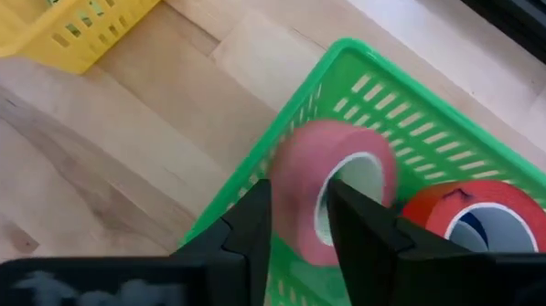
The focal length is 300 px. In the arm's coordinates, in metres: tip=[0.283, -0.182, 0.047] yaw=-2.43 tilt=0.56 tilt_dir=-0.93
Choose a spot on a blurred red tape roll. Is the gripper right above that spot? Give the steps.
Blurred red tape roll: pixel (302, 178)
Spot straight below the gripper: (305, 196)
Error right in the picture ≈ -0.002 m
Error up in the picture ≈ 0.007 m
Picture right, in the arm's axes = (cos(yaw), sin(yaw)) = (cos(-2.43), sin(-2.43)) = (-0.757, -0.653)
Picture up, in the arm's axes = (-sin(yaw), cos(yaw)) = (0.653, -0.757)
Move = error right × picture right + error up × picture up = -0.002 × (-0.757, -0.653) + 0.007 × (0.653, -0.757) = (0.006, -0.004) m
Goal = tip + move = (0.283, -0.182) + (0.006, -0.004) = (0.289, -0.186) m
Length of the move = √(0.006² + (-0.004)²) = 0.007 m
Lined up (within 0.02 m)? 0.007 < 0.02, so yes
